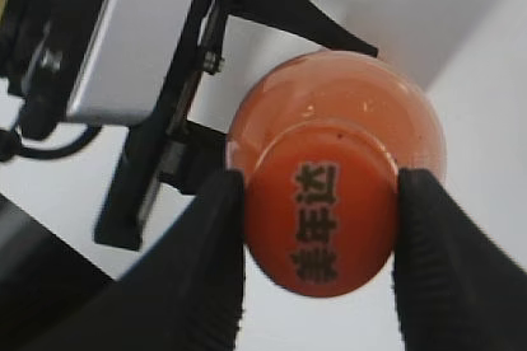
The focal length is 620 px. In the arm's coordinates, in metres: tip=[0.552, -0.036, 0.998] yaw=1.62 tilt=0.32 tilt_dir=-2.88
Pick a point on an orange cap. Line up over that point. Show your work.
Orange cap: pixel (320, 211)
Where the gripper would land: (322, 219)
Offset right in the picture ≈ 0.000 m
Offset up in the picture ≈ 0.005 m
Picture right, in the arm's axes = (cos(yaw), sin(yaw)) = (cos(1.62), sin(1.62)) = (-0.049, 0.999)
Picture up, in the arm's axes = (-sin(yaw), cos(yaw)) = (-0.999, -0.049)
Move = offset right × picture right + offset up × picture up = 0.000 × (-0.049, 0.999) + 0.005 × (-0.999, -0.049) = (-0.005, 0.000) m
New position = tip + move = (0.552, -0.036) + (-0.005, 0.000) = (0.547, -0.036) m
Length of the move = √((-0.005)² + 0.000²) = 0.005 m
Lined up to begin with (within 0.02 m)? 0.005 < 0.02, so yes
